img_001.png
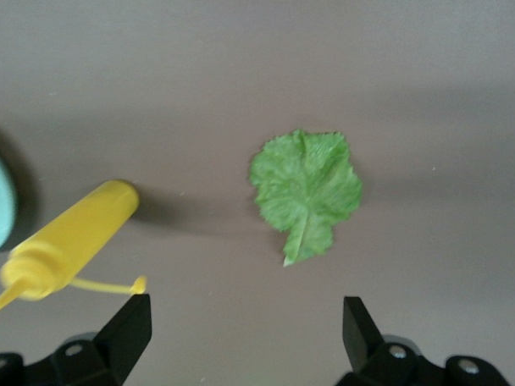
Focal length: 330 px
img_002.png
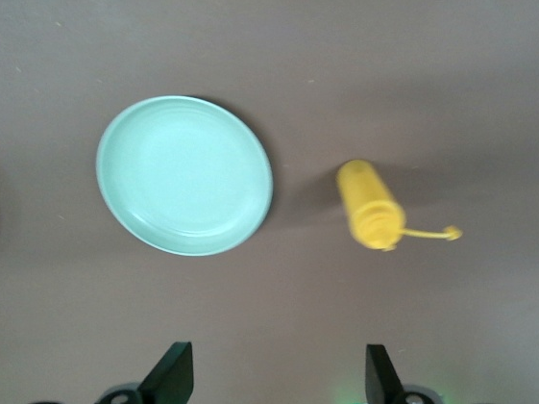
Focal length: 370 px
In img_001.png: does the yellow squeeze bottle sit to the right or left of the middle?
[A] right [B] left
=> B
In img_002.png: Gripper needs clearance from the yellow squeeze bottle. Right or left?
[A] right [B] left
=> B
